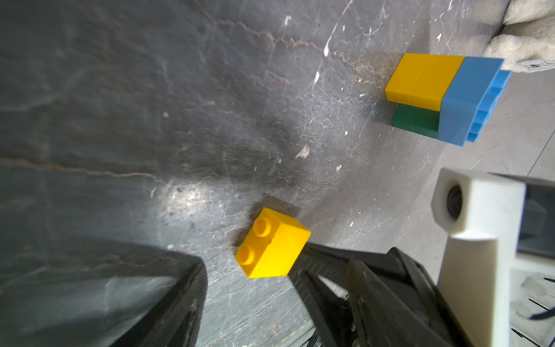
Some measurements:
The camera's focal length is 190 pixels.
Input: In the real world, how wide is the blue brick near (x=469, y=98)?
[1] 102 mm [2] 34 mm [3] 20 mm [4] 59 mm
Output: [2] 34 mm
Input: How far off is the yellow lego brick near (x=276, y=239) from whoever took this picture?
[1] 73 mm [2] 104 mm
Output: [2] 104 mm
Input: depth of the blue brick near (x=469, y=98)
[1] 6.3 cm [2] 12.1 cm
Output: [2] 12.1 cm
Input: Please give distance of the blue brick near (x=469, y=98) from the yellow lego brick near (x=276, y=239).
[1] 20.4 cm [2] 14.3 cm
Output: [2] 14.3 cm
